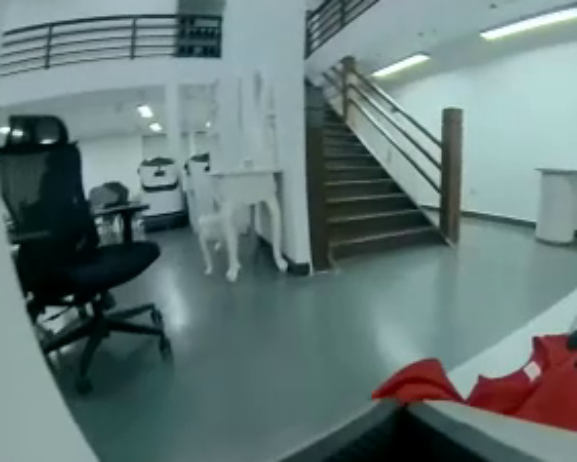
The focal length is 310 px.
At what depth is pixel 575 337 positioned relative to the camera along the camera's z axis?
0.614 feet

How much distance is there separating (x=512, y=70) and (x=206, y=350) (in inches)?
161.99

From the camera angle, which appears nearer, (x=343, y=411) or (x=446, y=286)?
(x=343, y=411)

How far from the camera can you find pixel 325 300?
1.699 m

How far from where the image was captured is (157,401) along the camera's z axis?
3.513 feet

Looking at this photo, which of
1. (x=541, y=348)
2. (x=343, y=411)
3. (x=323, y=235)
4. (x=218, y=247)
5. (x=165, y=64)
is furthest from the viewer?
(x=165, y=64)

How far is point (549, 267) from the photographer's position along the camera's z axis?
168.2 centimetres

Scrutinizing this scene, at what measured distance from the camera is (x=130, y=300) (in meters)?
1.948

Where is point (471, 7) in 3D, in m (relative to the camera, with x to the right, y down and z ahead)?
(1.828, -2.627, 2.685)

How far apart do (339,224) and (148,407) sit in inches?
73.78

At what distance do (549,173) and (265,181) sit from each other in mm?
2561

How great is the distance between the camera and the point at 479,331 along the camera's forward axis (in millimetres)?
1173

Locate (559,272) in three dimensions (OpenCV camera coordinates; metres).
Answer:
(1.863, 0.274, 1.598)

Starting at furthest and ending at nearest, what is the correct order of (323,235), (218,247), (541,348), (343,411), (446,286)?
(218,247)
(323,235)
(446,286)
(343,411)
(541,348)

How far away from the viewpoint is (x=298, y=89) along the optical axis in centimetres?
202.5

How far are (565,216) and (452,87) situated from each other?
2595mm

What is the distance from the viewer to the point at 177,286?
2.126m

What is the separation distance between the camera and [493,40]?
3009 millimetres

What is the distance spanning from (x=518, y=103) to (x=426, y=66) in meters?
1.872

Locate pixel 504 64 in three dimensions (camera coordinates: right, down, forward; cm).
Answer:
(245.2, -215.2, 293.6)

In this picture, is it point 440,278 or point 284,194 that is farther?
point 284,194

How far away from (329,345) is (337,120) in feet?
11.115

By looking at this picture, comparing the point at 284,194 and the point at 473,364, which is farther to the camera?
the point at 284,194
